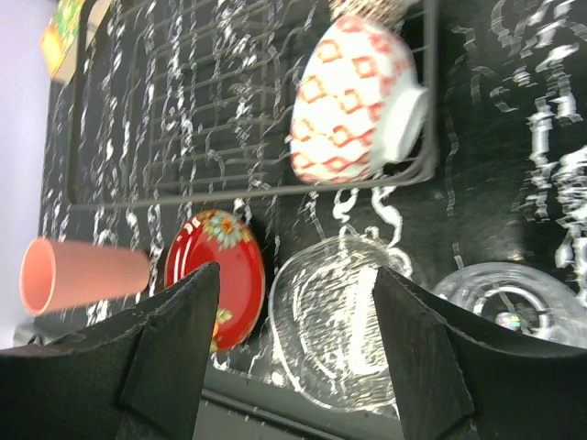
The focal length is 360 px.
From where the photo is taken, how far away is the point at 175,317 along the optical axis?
97 millimetres

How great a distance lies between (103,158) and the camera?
0.588m

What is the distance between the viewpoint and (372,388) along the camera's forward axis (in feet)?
1.027

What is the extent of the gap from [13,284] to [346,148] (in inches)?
31.88

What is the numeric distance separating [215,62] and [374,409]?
0.430 meters

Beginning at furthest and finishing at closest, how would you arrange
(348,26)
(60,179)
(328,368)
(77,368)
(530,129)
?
(60,179) > (328,368) > (530,129) > (348,26) > (77,368)

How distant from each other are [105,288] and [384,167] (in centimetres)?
36.1

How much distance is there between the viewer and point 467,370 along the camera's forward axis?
66 mm

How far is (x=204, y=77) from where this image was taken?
46.5 cm

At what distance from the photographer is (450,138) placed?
0.959 ft

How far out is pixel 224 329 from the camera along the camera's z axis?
401 millimetres

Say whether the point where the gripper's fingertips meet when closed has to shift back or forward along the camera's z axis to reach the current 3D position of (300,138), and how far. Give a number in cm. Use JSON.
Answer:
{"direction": "forward", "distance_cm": 6.9}

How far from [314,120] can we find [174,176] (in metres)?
0.324

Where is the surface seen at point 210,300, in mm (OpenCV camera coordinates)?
(-33, 29, 135)

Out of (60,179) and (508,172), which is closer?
(508,172)

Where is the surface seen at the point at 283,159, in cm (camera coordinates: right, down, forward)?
(-1.4, -6.8, 38.4)

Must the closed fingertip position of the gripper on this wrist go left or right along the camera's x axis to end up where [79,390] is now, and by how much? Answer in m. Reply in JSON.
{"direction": "left", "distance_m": 0.033}

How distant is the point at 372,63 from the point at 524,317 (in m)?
0.203

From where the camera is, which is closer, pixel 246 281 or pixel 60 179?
pixel 246 281

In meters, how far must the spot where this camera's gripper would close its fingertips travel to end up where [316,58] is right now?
0.127

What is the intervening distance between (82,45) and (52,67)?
7.8cm

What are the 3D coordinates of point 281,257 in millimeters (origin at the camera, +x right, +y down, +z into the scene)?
(-17, 35, 377)

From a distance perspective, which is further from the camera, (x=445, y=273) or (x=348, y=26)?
(x=445, y=273)

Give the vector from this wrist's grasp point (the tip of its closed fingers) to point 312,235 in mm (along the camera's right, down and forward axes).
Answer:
(17, -8, 208)

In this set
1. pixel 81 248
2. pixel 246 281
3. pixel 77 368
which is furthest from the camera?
pixel 81 248

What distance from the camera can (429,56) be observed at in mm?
304

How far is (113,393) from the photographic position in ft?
0.215
